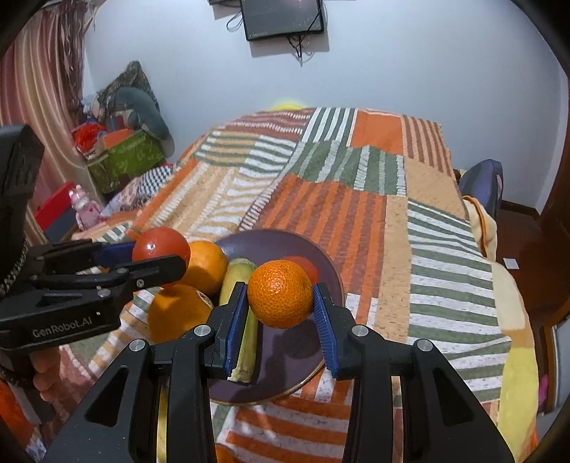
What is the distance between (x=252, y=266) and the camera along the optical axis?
0.674 ft

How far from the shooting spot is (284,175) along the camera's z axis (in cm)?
34.5

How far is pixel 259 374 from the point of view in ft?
0.507

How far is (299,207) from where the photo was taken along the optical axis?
11.78 inches

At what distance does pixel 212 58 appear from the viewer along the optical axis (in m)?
0.928

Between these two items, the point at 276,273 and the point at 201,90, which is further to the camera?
the point at 201,90

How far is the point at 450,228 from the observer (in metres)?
0.252

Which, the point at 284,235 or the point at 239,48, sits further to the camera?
the point at 239,48

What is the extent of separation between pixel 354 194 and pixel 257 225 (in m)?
0.152

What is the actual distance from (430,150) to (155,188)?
91.5 cm

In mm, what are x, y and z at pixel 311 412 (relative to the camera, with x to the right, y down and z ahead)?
(25, 135, 127)

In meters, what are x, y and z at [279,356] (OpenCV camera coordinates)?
(0.001, 0.101, 0.165)

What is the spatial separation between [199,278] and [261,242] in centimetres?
8.6

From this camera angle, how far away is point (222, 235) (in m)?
0.277

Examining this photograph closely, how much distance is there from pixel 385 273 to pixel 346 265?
0.044 m

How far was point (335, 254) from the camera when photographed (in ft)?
0.792

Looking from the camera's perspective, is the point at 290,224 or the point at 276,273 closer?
the point at 276,273

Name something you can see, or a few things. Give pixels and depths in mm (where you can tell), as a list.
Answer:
- green-yellow banana (237,276)
- plate (296,246): 238 mm
- small mandarin (280,294): 100 mm
